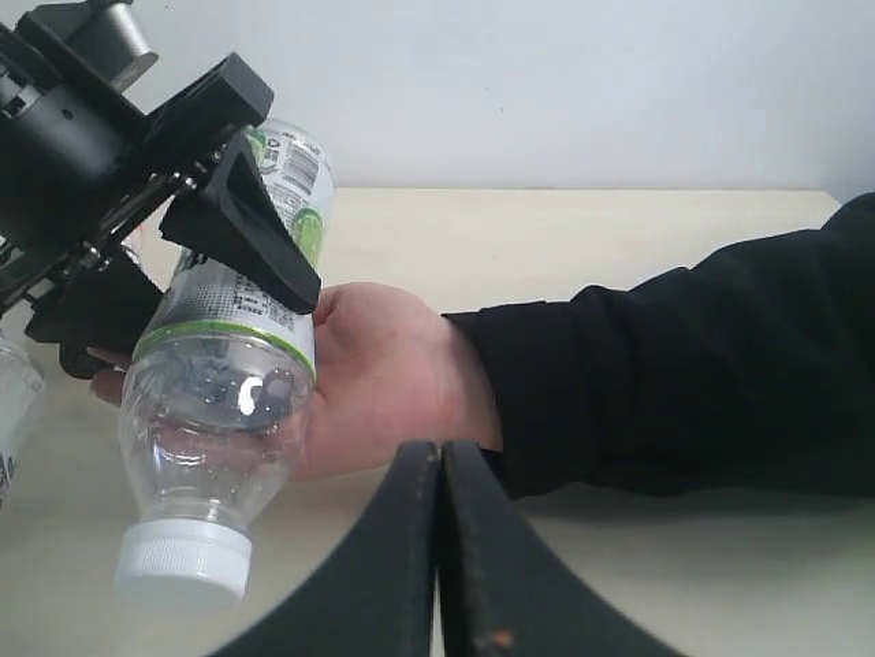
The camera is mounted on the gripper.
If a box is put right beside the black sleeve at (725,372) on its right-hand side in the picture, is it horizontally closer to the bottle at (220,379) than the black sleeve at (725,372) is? No
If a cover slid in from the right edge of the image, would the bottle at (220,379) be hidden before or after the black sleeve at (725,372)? After
